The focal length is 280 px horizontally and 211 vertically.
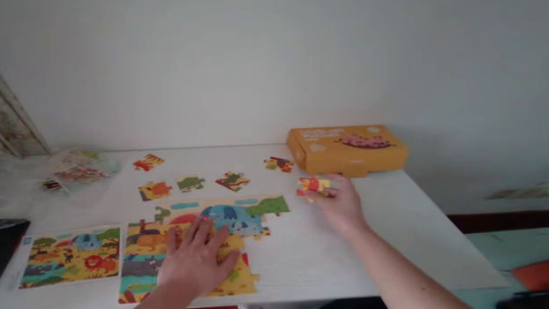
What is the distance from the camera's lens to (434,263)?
53.7cm

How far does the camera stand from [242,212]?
0.53 metres

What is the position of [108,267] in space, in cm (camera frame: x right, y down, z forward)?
(-26.8, 24.6, 38.3)

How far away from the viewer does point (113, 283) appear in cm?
36.4

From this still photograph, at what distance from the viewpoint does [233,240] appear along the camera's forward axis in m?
0.47

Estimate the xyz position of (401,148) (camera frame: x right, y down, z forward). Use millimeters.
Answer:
(269, -14, 701)

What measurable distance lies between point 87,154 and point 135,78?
46.7cm

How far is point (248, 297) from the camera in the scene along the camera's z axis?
1.288 ft

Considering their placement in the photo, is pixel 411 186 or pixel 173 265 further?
pixel 411 186

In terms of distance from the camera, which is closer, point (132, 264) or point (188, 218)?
point (132, 264)

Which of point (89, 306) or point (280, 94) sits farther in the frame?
point (280, 94)

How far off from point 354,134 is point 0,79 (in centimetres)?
73.7

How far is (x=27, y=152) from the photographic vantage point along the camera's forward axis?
0.53 meters

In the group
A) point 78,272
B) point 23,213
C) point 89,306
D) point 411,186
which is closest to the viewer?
point 89,306

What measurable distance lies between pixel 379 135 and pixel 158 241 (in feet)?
1.89

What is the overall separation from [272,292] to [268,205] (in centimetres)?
20.3

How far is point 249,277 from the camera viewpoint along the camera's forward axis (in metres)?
0.42

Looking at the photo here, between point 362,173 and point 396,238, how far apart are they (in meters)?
0.19

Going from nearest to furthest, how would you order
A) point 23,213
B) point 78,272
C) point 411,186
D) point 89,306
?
point 89,306 → point 78,272 → point 23,213 → point 411,186

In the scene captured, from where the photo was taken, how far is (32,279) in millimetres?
342

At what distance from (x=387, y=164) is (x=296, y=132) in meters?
0.22

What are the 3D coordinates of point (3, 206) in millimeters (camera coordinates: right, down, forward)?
(-516, 131, 413)

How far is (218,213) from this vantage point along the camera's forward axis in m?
0.52
